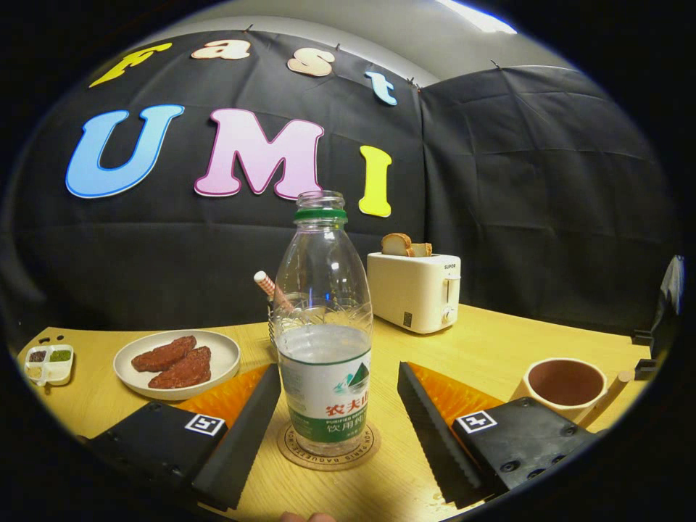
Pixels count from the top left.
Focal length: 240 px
The striped straw seen at column 278, row 296 is at a depth of 5.0 inches.
The wooden table seen at column 503, row 341 appears at a camera distance of 14.0 inches.
Straight-line distance, the surface at column 513, row 206 to the wooden table seen at column 503, row 341: 27.1 inches.
The range from the camera to the surface at column 513, row 409 is 2.3 inches.
The surface at column 387, row 385 sits 10.1 inches from the camera.
